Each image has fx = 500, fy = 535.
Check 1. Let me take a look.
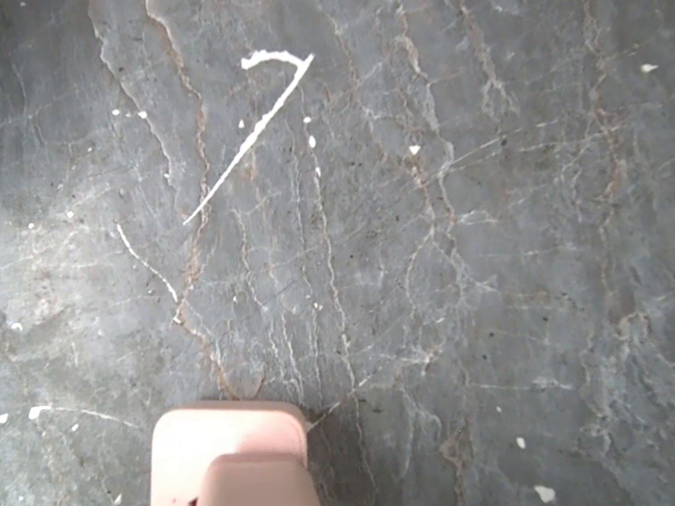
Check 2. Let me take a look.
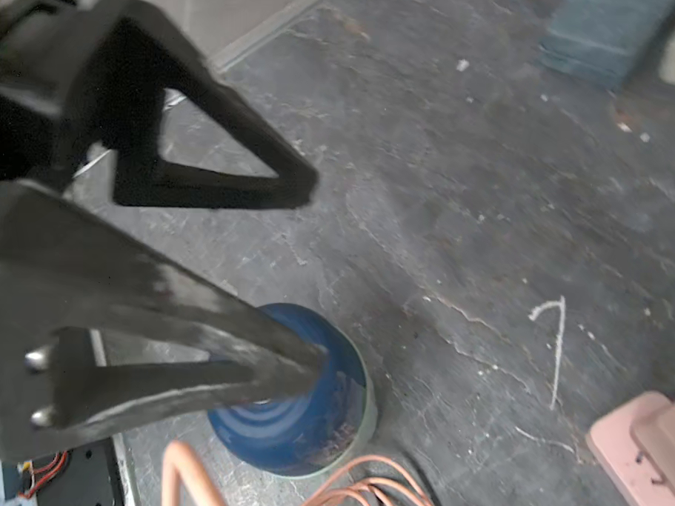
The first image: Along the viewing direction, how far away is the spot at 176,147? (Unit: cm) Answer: 16.9 centimetres
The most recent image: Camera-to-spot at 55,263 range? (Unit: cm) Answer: 9.1 centimetres
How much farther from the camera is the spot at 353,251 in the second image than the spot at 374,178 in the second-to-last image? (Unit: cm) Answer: 21.9 centimetres
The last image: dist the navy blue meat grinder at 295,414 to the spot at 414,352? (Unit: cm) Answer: 13.2 centimetres
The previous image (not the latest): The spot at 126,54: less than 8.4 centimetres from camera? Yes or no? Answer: no
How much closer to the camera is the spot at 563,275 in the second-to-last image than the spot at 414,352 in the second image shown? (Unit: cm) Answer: 18.0 centimetres
